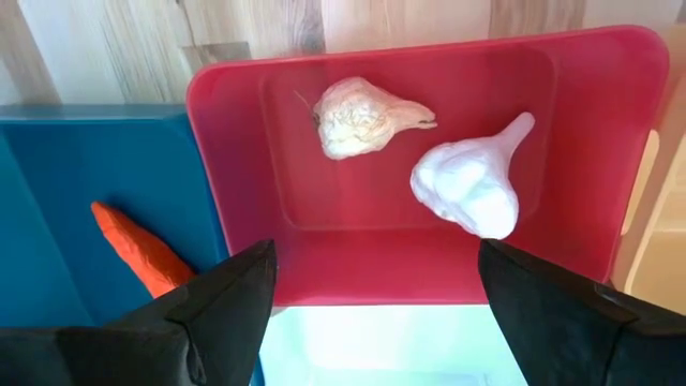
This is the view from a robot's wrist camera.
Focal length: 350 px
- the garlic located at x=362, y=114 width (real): 3 cm
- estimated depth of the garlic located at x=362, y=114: 17 cm
